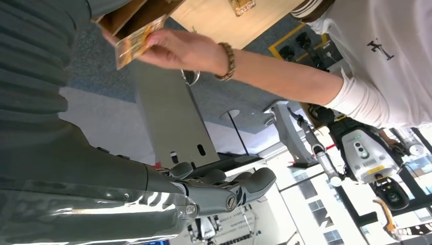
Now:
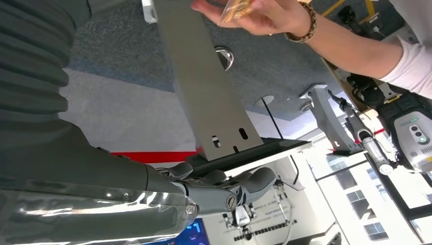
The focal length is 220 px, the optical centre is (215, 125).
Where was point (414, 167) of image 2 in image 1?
[358, 179]
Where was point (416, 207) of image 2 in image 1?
[364, 214]
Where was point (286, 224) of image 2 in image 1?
[250, 236]
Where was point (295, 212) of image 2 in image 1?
[259, 223]
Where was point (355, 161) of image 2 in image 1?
[315, 172]
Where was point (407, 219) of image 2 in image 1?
[358, 225]
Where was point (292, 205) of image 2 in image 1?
[256, 217]
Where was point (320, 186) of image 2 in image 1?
[282, 197]
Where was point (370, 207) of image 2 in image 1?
[328, 215]
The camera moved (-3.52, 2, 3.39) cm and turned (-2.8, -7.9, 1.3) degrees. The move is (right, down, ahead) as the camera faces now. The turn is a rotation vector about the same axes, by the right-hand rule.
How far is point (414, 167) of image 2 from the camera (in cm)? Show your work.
Same point in image 1: (358, 179)
Lens distortion: small
Corrected for the turn = (358, 179) rotated by (2.8, 7.9, -1.3) degrees = (405, 169)
Disparity in x = 405 - 414 = -9 px, too small to triangulate
Depth: about 139.6 cm
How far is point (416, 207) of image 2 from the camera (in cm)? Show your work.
Same point in image 1: (364, 214)
Lens distortion: small
Corrected for the turn = (364, 214) rotated by (2.8, 7.9, -1.3) degrees = (412, 207)
Disparity in x = 412 - 416 = -4 px, too small to triangulate
Depth: about 391.7 cm
